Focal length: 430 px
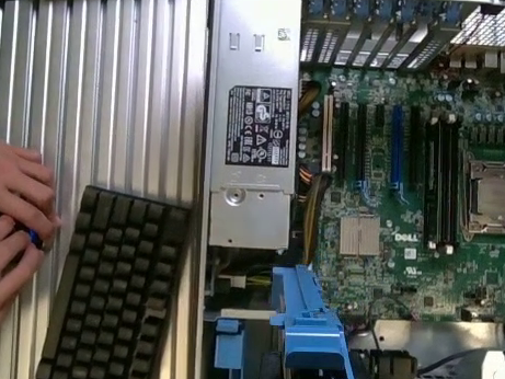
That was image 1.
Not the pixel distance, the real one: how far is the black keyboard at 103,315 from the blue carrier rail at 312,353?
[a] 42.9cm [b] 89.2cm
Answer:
[a]
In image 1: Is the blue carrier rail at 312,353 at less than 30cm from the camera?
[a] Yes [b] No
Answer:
[a]
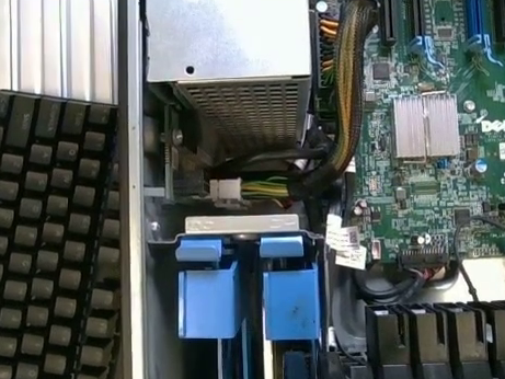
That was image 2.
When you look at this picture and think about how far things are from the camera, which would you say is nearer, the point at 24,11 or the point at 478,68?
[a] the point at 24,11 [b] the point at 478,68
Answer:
[b]
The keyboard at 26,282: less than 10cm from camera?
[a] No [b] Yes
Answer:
[a]
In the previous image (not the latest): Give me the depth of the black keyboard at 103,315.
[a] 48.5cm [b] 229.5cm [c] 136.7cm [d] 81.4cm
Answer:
[a]
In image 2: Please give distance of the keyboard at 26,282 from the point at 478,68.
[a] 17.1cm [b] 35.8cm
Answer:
[b]
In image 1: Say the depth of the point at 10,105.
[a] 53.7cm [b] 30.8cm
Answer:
[a]
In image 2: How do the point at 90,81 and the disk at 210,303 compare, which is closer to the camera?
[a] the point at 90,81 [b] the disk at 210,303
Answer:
[b]
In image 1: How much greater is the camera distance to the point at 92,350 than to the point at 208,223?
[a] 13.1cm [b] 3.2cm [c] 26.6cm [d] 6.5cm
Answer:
[a]
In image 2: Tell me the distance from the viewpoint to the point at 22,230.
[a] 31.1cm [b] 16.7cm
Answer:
[a]
